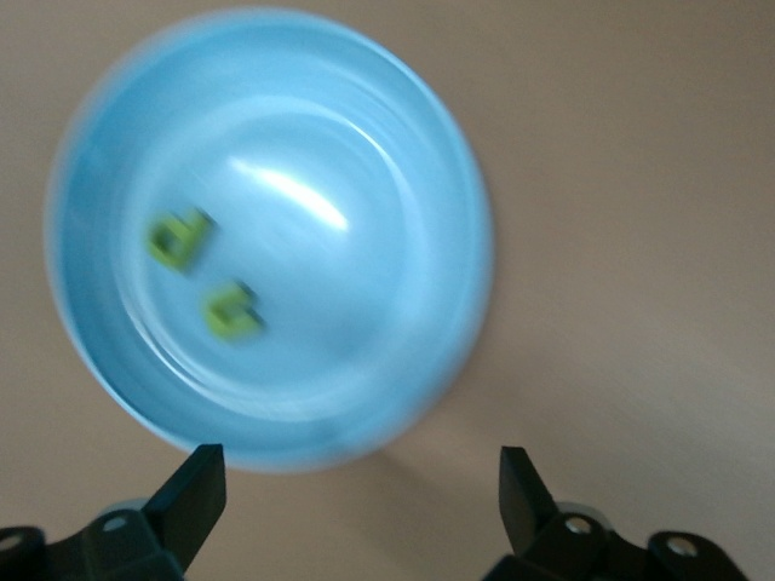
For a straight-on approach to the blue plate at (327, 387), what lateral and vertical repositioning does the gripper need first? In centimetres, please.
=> 2.0 to the left, 1.3 up
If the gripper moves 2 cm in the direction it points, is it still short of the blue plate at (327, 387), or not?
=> Yes.
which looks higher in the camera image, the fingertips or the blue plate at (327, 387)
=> The blue plate at (327, 387).
